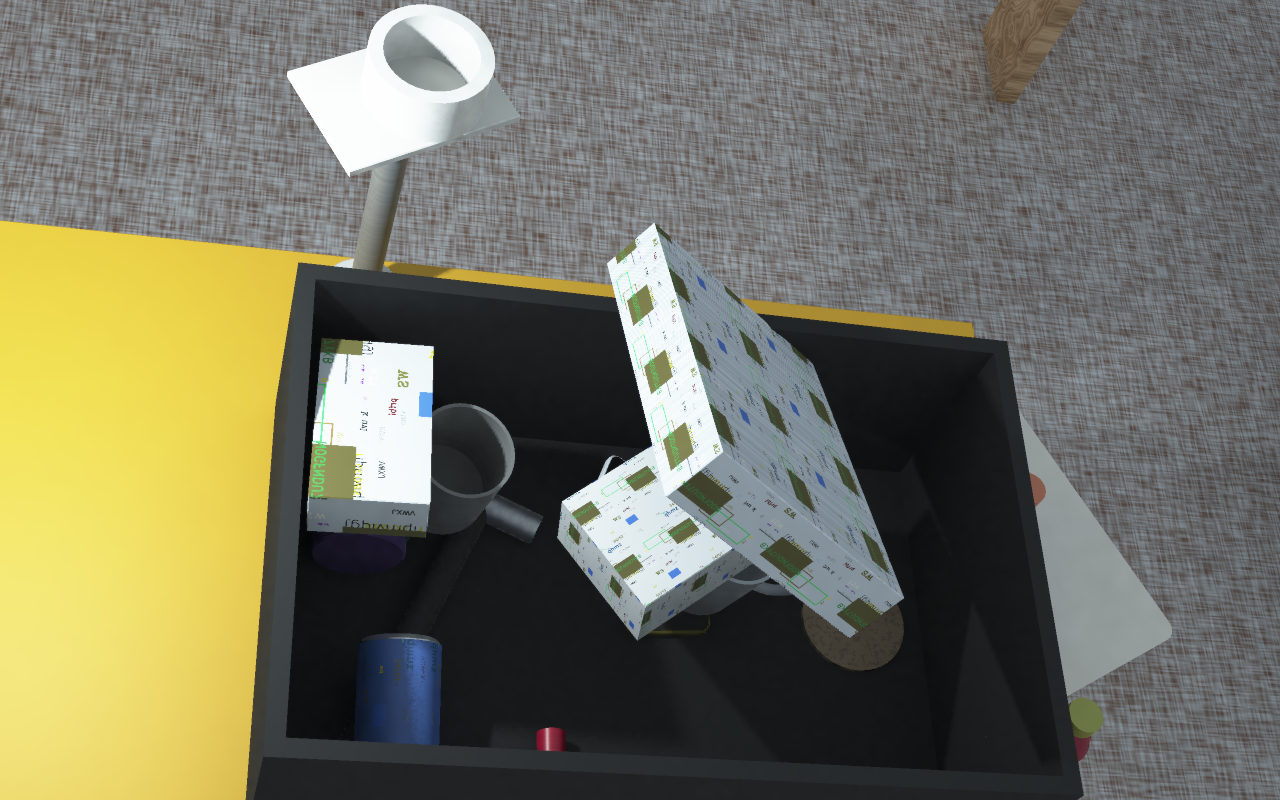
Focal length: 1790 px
> distance from the mug at [466, 465] to the can at [398, 689] (m)? Reply in plain English.
I get 0.21 metres.
> Estimate the distance between the camera and the can at [398, 689]. Use m. Reply in plain English.
Depth: 1.38 metres.
> how far is the spot at pixel [466, 54] from the box at [372, 439] in real life
Use m. Reply in plain English.
Around 0.32 metres, point to point.
> Is the box at [372, 439] or the spot at pixel [905, 511] the nearer one? Reply in plain English.
The box at [372, 439] is closest.
> I'd like to know how much farther the spot at pixel [350, 187] is than the spot at pixel [364, 219] from where the camera is. Use m. Reply in plain English.
My estimate is 1.10 metres.
